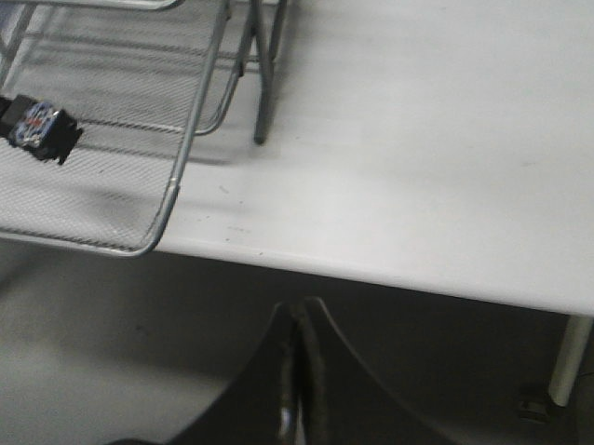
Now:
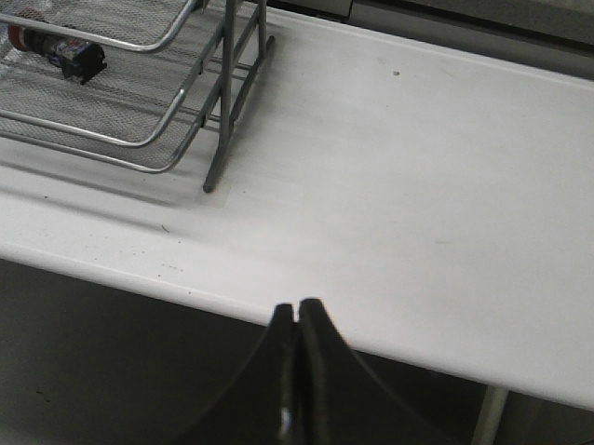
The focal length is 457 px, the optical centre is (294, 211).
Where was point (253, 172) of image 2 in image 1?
[304, 114]
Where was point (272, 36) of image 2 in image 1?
out of view
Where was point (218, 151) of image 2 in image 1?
[262, 97]
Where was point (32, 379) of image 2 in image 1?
[128, 319]
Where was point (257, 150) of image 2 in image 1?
[304, 87]
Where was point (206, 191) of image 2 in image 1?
[258, 143]
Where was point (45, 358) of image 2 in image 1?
[135, 300]
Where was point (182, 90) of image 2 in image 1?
[216, 46]
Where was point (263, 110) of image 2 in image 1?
[304, 38]
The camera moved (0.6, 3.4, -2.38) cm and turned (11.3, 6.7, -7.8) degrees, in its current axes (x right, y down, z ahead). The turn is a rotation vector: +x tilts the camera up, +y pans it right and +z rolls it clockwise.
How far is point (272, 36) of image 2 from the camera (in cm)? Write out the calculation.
Same point in image 1: out of view, so can't triangulate
Estimated depth ≈ 63.1 cm
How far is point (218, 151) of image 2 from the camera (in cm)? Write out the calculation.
Same point in image 1: (262, 97)
Lens distortion: small
With the camera's turn undone = (262, 97) rotated by (-11.3, -6.7, 7.8) degrees = (219, 182)
Disparity in y = 182 - 151 = 31 px
Pixels from centre = 182 - 211 = -29 px
Depth = (focal length * move down - pixels from centre * move ahead) / disparity = (457 * 3.4 - (-29) * (-2.38)) / 31 = (1553.8 - 69.02) / 31 = 1484.78 / 31 = 47.9 cm
